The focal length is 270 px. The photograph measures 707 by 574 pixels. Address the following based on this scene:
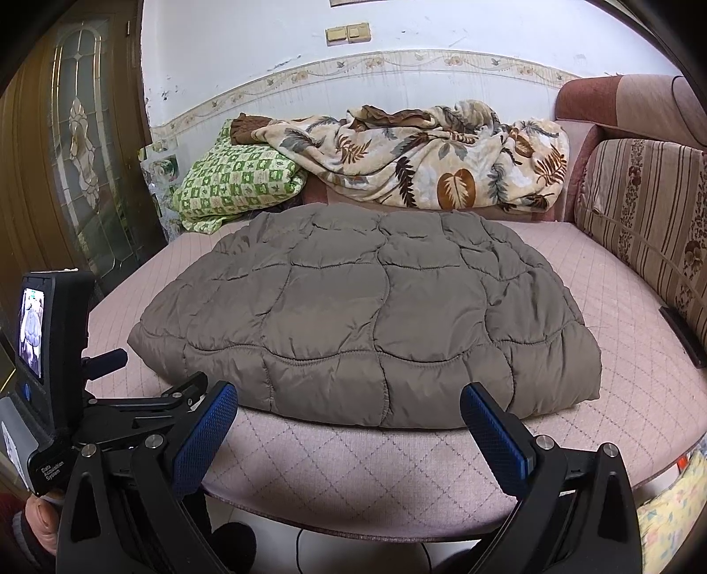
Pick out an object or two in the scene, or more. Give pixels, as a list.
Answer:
- pink quilted sofa seat (619, 309)

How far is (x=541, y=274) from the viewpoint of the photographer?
239 mm

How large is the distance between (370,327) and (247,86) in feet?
3.998

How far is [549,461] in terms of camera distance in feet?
0.172

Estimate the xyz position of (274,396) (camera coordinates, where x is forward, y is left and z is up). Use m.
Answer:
(0.219, 0.064, -0.079)

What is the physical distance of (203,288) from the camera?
304 millimetres

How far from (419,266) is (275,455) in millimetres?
226

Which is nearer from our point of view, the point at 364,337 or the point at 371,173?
the point at 364,337

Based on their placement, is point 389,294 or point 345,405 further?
point 389,294

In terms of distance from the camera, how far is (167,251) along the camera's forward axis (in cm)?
77.7

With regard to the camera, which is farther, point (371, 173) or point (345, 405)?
point (371, 173)

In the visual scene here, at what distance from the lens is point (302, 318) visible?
0.226 meters

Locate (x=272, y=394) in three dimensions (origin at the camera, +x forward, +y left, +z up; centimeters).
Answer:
(22.1, 6.7, -7.9)

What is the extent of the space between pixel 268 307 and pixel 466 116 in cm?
88.7

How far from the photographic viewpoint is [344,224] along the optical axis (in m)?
0.350

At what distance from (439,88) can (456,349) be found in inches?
40.33

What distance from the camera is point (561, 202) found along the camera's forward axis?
2.013ft

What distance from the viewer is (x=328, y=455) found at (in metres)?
0.213
